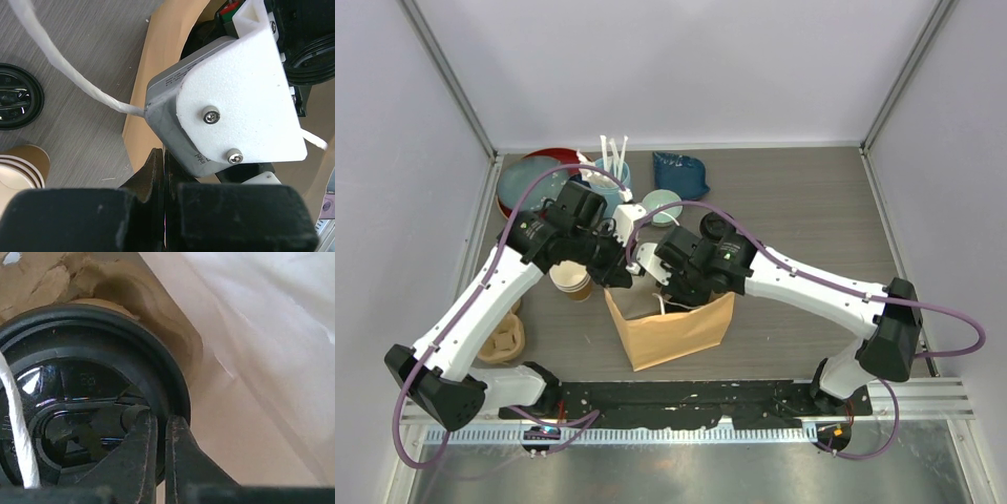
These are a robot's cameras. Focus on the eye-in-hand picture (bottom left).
**How far does the spot at [2, 298] lie from the point of view of this shot? Roughly is fine. Answer in a sentence.**
The picture puts the spot at [2, 298] at a depth of 25 centimetres.

**Is the spot at [308, 286] nearer to the point the photo was taken from than the spot at [63, 444]?**
no

**how far away is the spot at [108, 346] from the camera in this shot
Roughly is fine. Answer in a sentence.**
In camera coordinates, the spot at [108, 346] has a depth of 14 centimetres.

**Let me check the distance from the spot at [15, 458] to the spot at [108, 346]. Roughly is fine. Answer in a sentence.**
The spot at [15, 458] and the spot at [108, 346] are 6 centimetres apart.

**Estimate the distance that separates the spot at [324, 426] and the spot at [266, 317]. Roughly is fine. Reply in plain English.**
Straight-line distance, the spot at [324, 426] to the spot at [266, 317]: 12 centimetres.

**Depth order question: does the spot at [324, 426] come after the spot at [15, 458] going away from the camera?**
yes

**Please tell me the depth of the spot at [266, 317] as seen from the camera. Roughly is fine. Answer in a sentence.**
Seen from the camera, the spot at [266, 317] lies at a depth of 30 centimetres.

